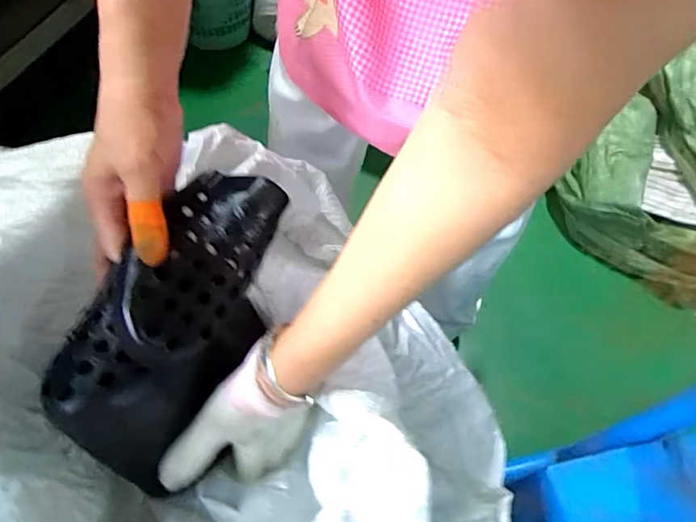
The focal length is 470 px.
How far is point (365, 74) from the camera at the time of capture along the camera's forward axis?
0.411 metres

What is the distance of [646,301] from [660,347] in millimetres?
86

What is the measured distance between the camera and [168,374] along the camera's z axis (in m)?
0.326

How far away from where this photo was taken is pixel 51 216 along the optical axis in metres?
0.412

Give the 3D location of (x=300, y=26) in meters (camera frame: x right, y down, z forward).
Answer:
(-0.047, -0.229, 0.452)

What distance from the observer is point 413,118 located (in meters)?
0.428

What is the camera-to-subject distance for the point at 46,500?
29.9cm

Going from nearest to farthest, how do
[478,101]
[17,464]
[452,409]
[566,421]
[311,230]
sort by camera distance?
1. [478,101]
2. [17,464]
3. [452,409]
4. [311,230]
5. [566,421]

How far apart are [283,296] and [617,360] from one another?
0.747 m

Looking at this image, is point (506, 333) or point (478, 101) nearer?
point (478, 101)

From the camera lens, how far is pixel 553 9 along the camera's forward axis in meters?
0.156

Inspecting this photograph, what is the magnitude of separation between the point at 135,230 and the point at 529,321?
815mm

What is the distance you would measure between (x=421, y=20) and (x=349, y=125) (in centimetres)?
11.5

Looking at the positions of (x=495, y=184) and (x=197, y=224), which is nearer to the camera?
(x=495, y=184)

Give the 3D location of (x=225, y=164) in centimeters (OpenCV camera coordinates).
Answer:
(-11.2, -8.8, 42.7)

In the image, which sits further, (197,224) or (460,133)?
(197,224)

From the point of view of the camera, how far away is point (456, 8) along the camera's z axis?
41.0 centimetres

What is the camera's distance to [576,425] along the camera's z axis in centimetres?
86.7

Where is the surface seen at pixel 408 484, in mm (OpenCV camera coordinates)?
(39, 145, 314)

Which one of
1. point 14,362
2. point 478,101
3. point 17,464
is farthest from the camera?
point 14,362

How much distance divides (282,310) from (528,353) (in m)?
0.658

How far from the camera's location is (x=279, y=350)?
1.055ft

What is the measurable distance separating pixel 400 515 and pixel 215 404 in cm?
14.1
